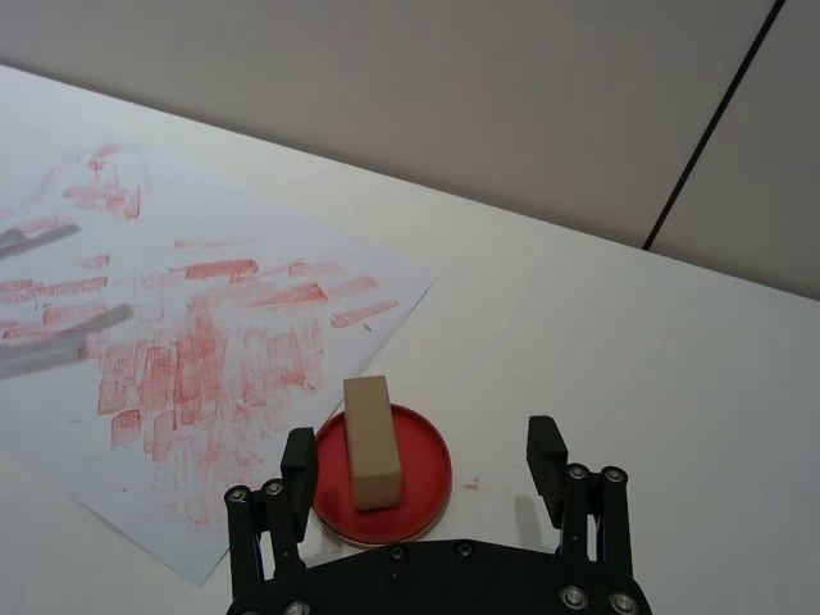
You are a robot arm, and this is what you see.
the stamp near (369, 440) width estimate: 1.9 cm
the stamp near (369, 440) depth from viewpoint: 20.4 cm
